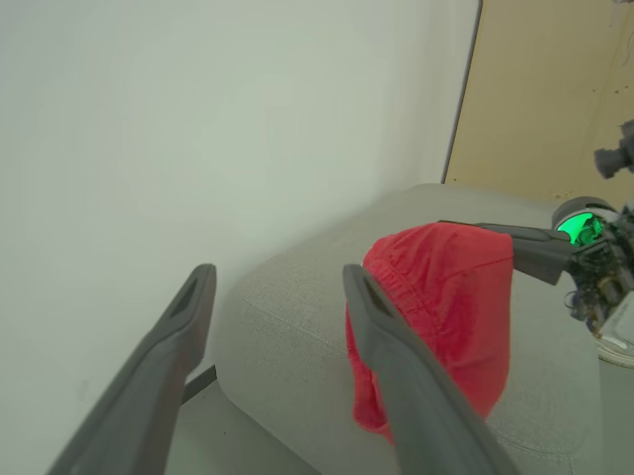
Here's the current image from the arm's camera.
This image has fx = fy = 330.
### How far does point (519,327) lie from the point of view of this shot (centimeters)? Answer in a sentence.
As far as I can tell, point (519,327) is 45.6 centimetres from the camera.

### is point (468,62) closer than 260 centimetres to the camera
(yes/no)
yes

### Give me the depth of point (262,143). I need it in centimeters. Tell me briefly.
Point (262,143) sits 65.5 centimetres from the camera.

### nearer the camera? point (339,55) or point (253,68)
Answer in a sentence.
In the comparison between point (339,55) and point (253,68), the closer to the camera is point (253,68).

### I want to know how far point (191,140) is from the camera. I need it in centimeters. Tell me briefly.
Point (191,140) sits 52.1 centimetres from the camera.

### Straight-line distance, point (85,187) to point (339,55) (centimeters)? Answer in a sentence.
Taking depth into account, point (85,187) and point (339,55) are 64.4 centimetres apart.

